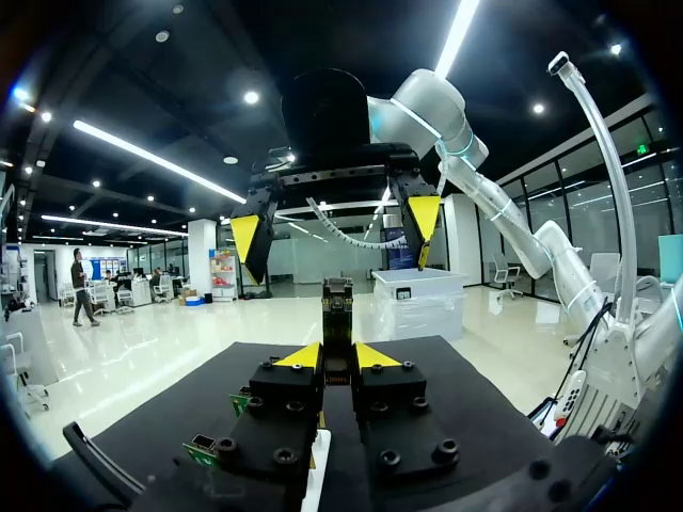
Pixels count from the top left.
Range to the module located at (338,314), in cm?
10.1 cm
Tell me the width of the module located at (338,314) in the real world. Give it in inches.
0.5 in
